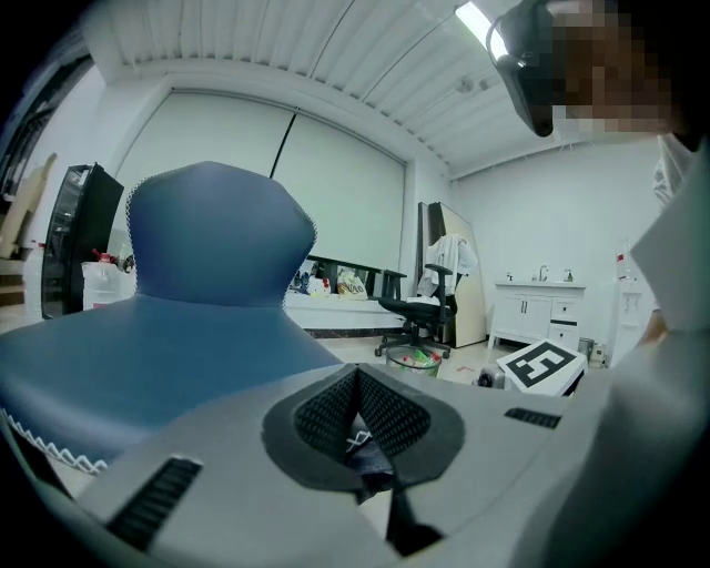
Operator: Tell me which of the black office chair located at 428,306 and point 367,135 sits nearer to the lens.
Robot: The black office chair located at 428,306 is closer.
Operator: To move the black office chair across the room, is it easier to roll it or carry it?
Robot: roll
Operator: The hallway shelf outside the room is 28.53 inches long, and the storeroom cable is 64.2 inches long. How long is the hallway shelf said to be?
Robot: 28.53 inches
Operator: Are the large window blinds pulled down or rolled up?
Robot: mostly pulled down
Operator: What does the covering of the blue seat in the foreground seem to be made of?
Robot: leather
